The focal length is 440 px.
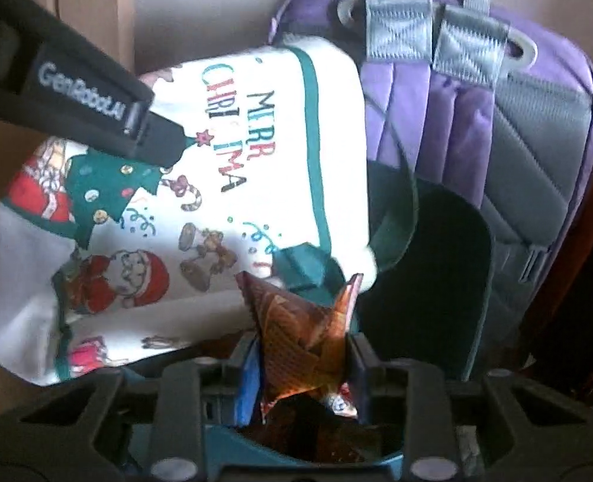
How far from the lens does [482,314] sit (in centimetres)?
19.6

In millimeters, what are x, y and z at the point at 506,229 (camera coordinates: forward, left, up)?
(355, -184, 10)

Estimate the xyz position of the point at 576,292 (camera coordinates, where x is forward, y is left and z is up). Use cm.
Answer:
(42.6, -31.9, -5.9)

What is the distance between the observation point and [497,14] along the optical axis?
26.4 centimetres

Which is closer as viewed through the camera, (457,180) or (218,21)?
(457,180)

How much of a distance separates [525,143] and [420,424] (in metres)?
0.30

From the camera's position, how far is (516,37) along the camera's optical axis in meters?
0.27

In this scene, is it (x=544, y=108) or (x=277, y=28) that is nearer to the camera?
(x=544, y=108)

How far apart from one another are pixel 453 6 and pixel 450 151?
11.2 centimetres

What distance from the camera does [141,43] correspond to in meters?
0.68

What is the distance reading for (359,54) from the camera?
1.059ft

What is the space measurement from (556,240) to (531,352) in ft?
0.51

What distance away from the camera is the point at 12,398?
2.670ft

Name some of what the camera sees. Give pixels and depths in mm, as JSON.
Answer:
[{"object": "dark teal bin", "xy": [434, 263], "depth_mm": 306}, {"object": "crumpled brown wrapper", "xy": [304, 328], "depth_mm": 126}]

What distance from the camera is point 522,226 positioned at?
34.9 centimetres

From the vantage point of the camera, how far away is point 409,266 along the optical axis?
0.33 meters

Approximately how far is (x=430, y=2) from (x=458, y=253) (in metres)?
0.18

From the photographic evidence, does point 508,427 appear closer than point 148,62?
Yes
